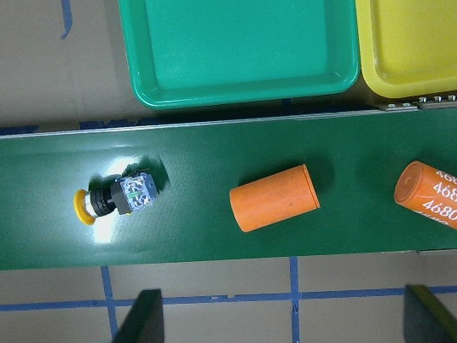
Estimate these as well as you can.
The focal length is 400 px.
- forward gap from the gripper tips along the approach axis to the green tray located at column 228, row 25: 30.4 centimeters
- sideways alignment to the green tray located at column 228, row 25: left by 3.9 centimeters
